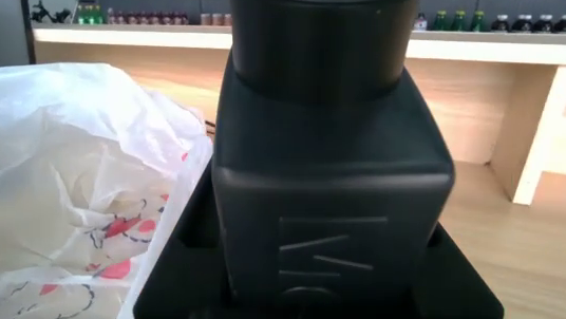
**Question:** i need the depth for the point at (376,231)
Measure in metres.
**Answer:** 0.059

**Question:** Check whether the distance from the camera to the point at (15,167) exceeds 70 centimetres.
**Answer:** nope

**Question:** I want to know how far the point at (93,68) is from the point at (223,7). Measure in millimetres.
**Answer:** 1484

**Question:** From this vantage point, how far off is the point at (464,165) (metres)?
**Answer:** 0.439

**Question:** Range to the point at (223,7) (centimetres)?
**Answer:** 162.0

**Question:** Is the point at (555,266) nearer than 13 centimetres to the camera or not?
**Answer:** nope

